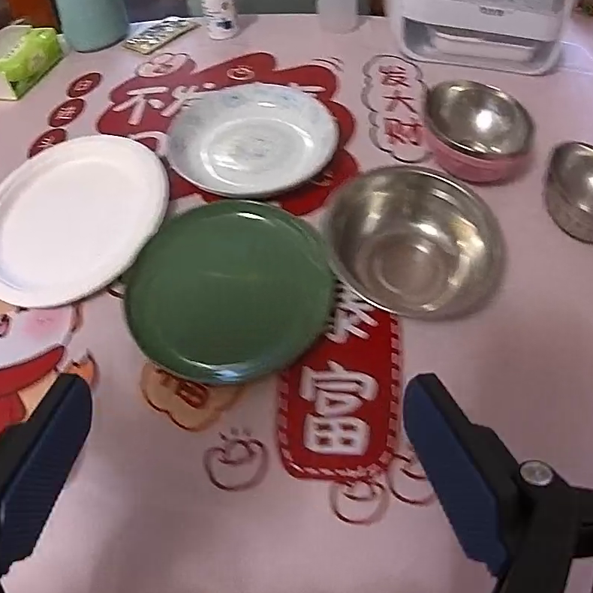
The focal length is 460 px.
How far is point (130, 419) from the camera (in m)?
0.338
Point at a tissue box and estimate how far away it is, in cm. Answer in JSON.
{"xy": [19, 60], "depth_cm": 61.7}
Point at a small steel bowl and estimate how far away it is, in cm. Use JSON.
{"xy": [591, 188], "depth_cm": 37.7}
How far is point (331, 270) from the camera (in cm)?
37.4
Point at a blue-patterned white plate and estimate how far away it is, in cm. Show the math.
Pixel: (254, 142)
Endpoints: (169, 141), (338, 141)
Span in the image = 338 - 169 = 169 px
Real span ≈ 18.2 cm
Depth = focal length · real span / span in the image = 460 · 18.2 / 169 = 49.5 cm
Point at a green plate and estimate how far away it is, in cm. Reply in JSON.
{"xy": [229, 291], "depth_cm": 39.1}
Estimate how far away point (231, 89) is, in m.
0.524
